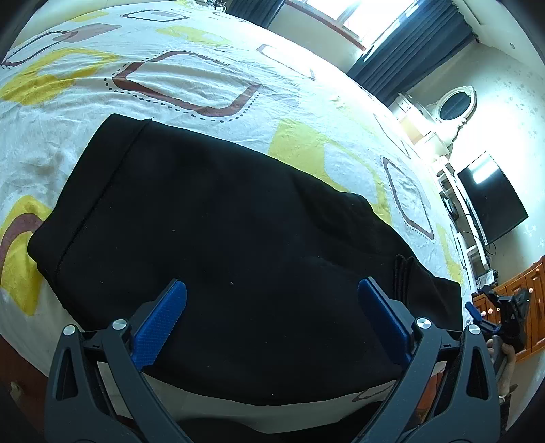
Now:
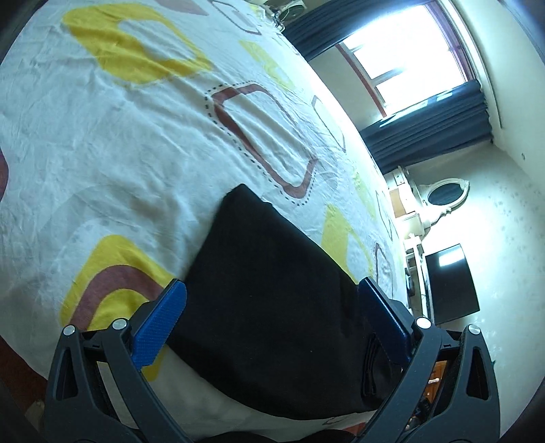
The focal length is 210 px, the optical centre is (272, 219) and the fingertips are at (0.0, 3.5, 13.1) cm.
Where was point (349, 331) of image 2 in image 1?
[346, 257]
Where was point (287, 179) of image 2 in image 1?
[206, 104]
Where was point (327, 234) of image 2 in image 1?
[281, 143]
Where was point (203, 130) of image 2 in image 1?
[102, 101]
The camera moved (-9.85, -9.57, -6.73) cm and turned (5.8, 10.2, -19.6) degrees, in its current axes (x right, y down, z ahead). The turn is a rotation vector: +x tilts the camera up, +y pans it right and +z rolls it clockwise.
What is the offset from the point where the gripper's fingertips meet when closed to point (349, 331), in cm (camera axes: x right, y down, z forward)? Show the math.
In image 1: (346, 257)
Lens distortion: too large to triangulate
Depth by eye ≈ 26.4 cm
Right of the camera ≈ 11.6 cm
Down from the camera ≈ 16.6 cm
Offset = (right, down, depth) - fingertips = (11.6, 16.6, 26.4) - (0.0, 3.5, 13.1) = (11.6, 13.1, 13.3) cm
Is that point where the fingertips would close? no
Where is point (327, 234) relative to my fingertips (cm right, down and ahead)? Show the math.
In image 1: (281, 143)
Lens distortion: small
With the camera's turn undone = (281, 143) rotated by (-5.8, -10.2, 19.6) degrees = (265, 167)
Disparity in y = 167 - 234 = -67 px
Pixels from centre = 167 - 219 = -52 px
Depth = (focal length * move down - pixels from centre * move ahead) / disparity = (210 * (-9.57) - (-52) * (-6.73)) / (-67) = (-2009.7 - 349.96) / (-67) = -2359.66 / (-67) = 35.2 cm
Right of the camera ≈ 9.6 cm
Down from the camera ≈ 2.5 cm
Offset = (right, down, depth) - fingertips = (9.6, 2.5, 35.2) - (0.0, 3.5, 13.1) = (9.6, -1.0, 22.1) cm
Is that point where the fingertips would close? no
